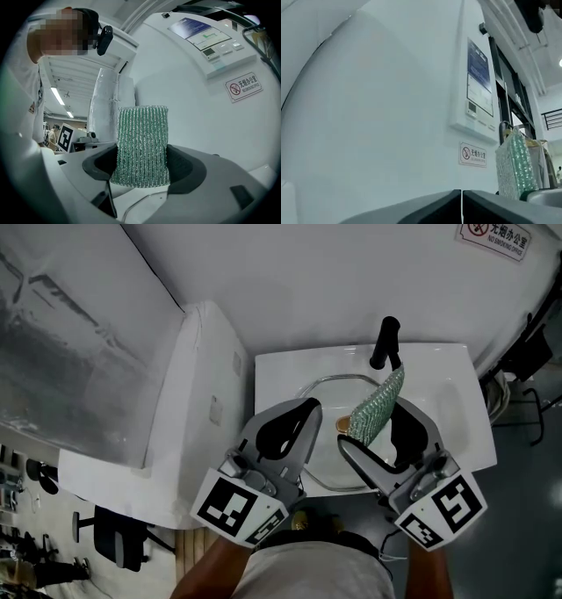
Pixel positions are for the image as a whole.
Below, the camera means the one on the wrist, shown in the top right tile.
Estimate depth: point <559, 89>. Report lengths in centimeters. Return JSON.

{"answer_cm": 349.1}

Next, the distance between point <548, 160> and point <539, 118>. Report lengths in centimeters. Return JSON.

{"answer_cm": 404.1}

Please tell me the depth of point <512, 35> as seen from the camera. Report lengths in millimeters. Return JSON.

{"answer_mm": 2818}

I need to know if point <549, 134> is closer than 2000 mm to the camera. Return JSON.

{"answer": false}

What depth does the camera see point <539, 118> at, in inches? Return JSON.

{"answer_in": 126.6}

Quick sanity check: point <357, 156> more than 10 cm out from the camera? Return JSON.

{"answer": true}

